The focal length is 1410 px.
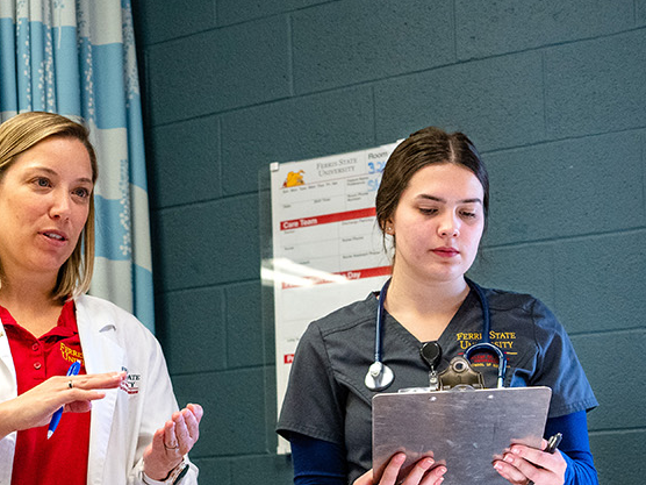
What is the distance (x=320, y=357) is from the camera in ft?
7.63

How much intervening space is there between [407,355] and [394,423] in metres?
0.34

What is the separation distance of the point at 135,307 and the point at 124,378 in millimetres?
1530

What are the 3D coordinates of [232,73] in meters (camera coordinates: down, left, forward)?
(-0.45, 0.24, 3.76)

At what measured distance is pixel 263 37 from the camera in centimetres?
373

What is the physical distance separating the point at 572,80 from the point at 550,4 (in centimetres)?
20

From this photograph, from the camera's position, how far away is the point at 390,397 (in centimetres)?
192

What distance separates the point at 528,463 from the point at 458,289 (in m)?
0.39

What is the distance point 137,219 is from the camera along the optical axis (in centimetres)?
370

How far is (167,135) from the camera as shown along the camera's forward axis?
3.86 meters

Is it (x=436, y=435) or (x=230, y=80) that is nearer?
(x=436, y=435)

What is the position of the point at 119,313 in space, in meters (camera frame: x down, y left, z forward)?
(0.12, 0.34, 2.34)

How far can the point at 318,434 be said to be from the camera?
7.46 ft

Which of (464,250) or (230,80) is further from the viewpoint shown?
(230,80)

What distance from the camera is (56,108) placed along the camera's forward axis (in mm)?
3616

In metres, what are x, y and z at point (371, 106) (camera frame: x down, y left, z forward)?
(-0.34, -0.12, 3.55)

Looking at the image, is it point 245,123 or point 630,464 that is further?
point 245,123

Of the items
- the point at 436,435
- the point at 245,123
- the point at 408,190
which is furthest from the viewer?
the point at 245,123

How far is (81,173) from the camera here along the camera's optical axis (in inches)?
88.4

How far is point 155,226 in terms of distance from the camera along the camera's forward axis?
3.83 metres

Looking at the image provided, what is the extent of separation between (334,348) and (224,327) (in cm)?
138

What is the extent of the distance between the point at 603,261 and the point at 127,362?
1317 mm

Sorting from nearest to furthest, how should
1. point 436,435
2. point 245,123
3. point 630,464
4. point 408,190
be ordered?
point 436,435
point 408,190
point 630,464
point 245,123
